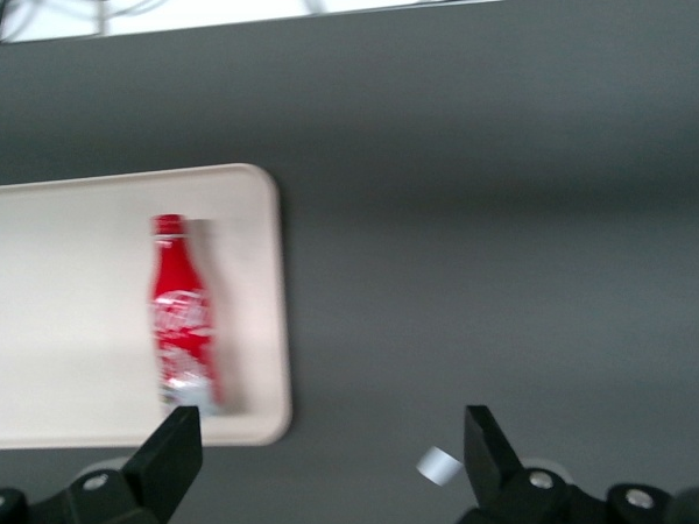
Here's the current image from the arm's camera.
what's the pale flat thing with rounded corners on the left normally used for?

It's normally used for holding or carrying items.

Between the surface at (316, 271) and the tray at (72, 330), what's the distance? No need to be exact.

Between the surface at (316, 271) and the tray at (72, 330), the distance is 25 cm.

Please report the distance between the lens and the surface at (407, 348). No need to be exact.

The surface at (407, 348) appears at a camera distance of 42 cm.

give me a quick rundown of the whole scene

A red bottle with white markings lies on a pale tray at the left, on a dark grey surface. Two black gripper fingers reach in from the bottom edge, with a small white piece lying between them. The image is a bit blurry.

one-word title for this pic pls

Bottle

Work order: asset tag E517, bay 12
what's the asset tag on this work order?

E517

